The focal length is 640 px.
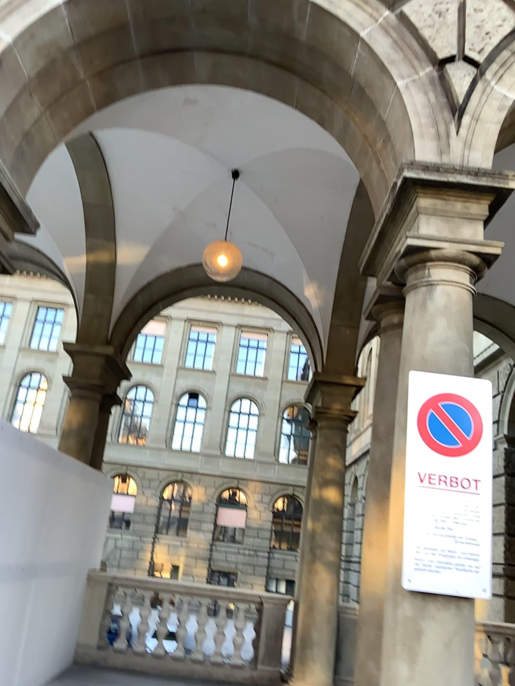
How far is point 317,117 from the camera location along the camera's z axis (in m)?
4.81

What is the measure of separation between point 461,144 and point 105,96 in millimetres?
2720

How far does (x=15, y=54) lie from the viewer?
388 centimetres

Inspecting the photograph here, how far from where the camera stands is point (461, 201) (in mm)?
3470

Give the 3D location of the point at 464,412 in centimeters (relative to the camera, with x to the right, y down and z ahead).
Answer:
(99, 33, 306)

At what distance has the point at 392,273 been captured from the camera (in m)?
3.89

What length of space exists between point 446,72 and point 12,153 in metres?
2.85

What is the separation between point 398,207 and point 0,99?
2504mm

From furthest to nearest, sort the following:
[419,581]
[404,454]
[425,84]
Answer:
1. [425,84]
2. [404,454]
3. [419,581]

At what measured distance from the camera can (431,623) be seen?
279 centimetres

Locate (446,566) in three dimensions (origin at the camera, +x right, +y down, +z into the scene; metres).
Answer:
(0.85, 1.01, 2.90)

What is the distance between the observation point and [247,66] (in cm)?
471

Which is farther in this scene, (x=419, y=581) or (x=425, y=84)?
(x=425, y=84)

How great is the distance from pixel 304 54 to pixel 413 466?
2.91 m

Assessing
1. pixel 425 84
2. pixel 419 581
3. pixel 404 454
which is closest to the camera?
pixel 419 581

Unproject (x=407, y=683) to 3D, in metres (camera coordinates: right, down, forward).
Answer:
(0.65, 1.47, 2.78)

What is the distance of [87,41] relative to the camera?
429cm

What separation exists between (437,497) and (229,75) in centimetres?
347

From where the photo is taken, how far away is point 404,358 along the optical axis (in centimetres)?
353

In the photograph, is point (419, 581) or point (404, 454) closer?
point (419, 581)

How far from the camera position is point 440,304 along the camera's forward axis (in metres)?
3.31

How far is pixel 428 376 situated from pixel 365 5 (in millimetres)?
2288
